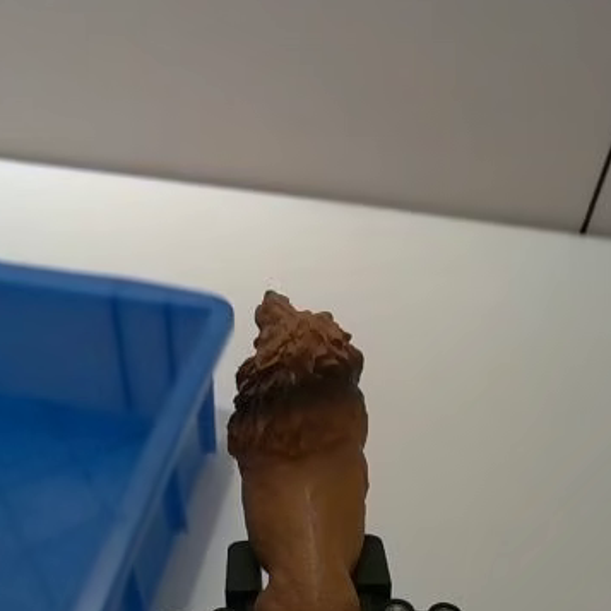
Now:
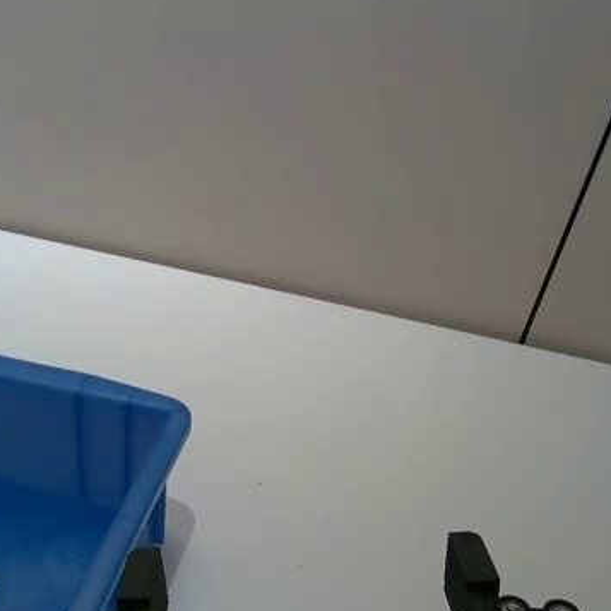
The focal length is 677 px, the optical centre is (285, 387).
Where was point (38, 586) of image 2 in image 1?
[90, 499]
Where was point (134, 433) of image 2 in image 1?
[176, 335]
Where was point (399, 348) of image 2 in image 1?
[448, 247]
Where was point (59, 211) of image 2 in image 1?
[82, 135]
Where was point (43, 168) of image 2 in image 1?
[62, 89]
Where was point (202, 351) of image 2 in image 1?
[241, 264]
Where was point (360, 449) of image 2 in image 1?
[413, 350]
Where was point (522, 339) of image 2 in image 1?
[583, 229]
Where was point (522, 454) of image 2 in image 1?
[589, 346]
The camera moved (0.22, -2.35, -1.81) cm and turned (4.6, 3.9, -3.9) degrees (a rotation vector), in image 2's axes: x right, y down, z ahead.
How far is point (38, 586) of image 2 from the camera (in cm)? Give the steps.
Match in image 1: (90, 499)
Lens distortion: small
With the camera's turn undone = (90, 499) rotated by (-4.6, -3.9, 3.9) degrees = (26, 543)
Parallax in y = 543 - 586 = -43 px
Pixels from centre = 543 - 387 = 156 px
Depth = (focal length * move down - pixels from centre * move ahead) / parallax = (677 * (-2.35) - 156 * (-1.81)) / (-43) = (-1590.95 - (-282.36)) / (-43) = -1308.59 / (-43) = 30.4 cm
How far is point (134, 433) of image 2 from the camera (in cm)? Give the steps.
Match in image 1: (176, 335)
Lens distortion: small
With the camera's turn undone = (176, 335) rotated by (-4.6, -3.9, 3.9) degrees = (131, 380)
Parallax in y = 380 - 433 = -53 px
Pixels from centre = 380 - 387 = -7 px
Depth = (focal length * move down - pixels from centre * move ahead) / parallax = (677 * (-2.35) - (-7) * (-1.81)) / (-53) = (-1590.95 - 12.67) / (-53) = -1603.62 / (-53) = 30.3 cm
